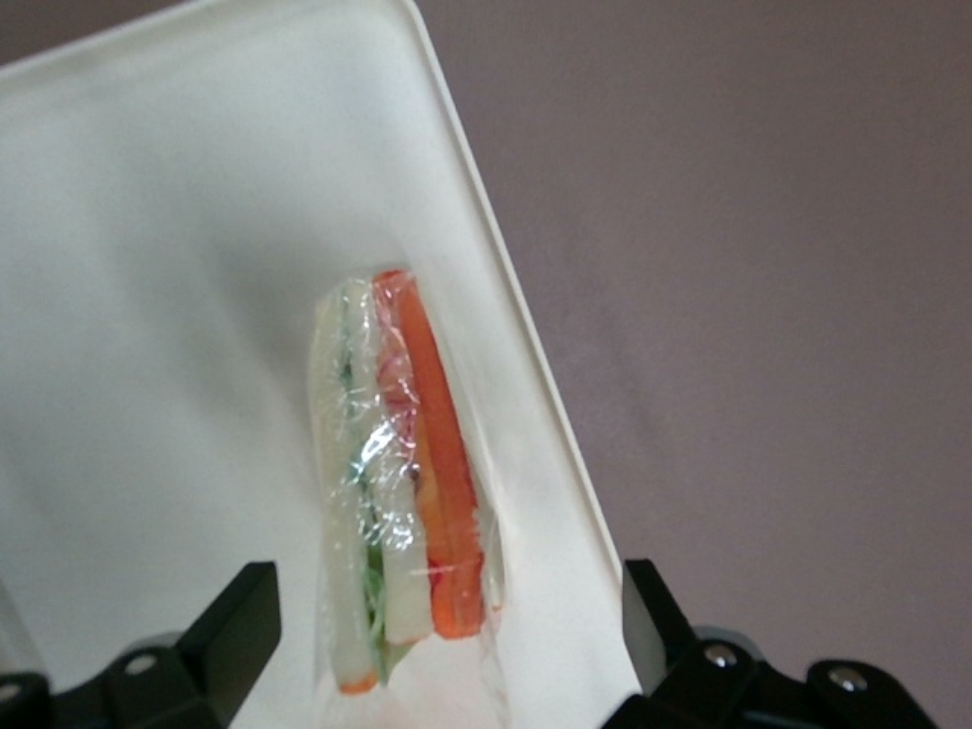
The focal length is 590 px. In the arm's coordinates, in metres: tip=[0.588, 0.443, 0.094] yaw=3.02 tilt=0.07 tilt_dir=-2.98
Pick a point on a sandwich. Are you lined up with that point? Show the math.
Sandwich: at (397, 483)
Spot straight below the gripper: (456, 516)
Offset right in the picture ~ -0.020 m
Offset up in the picture ~ 0.012 m
Picture right, in the arm's axes = (cos(yaw), sin(yaw)) = (cos(3.02), sin(3.02)) = (-0.993, 0.121)
Picture up, in the arm's axes = (-sin(yaw), cos(yaw)) = (-0.121, -0.993)
Move = offset right * picture right + offset up * picture up = -0.020 * (-0.993, 0.121) + 0.012 * (-0.121, -0.993) = (0.018, -0.014) m
New position = tip + move = (0.588, 0.443) + (0.018, -0.014) = (0.606, 0.429) m
Distance to move = sqrt(0.018**2 + (-0.014)**2) = 0.023 m
Lined up (within 0.02 m)? 0.023 >= 0.02, so no
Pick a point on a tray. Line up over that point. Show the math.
Tray: at (183, 272)
Spot straight below the gripper: (456, 516)
Offset right in the picture ~ -0.109 m
Offset up in the picture ~ 0.083 m
Picture right, in the arm's axes = (cos(yaw), sin(yaw)) = (cos(3.02), sin(3.02)) = (-0.993, 0.121)
Picture up, in the arm's axes = (-sin(yaw), cos(yaw)) = (-0.121, -0.993)
Move = offset right * picture right + offset up * picture up = -0.109 * (-0.993, 0.121) + 0.083 * (-0.121, -0.993) = (0.098, -0.096) m
New position = tip + move = (0.588, 0.443) + (0.098, -0.096) = (0.686, 0.347) m
Distance to move = sqrt(0.098**2 + (-0.096)**2) = 0.137 m
Already lined up (within 0.02 m)? 0.137 >= 0.02, so no
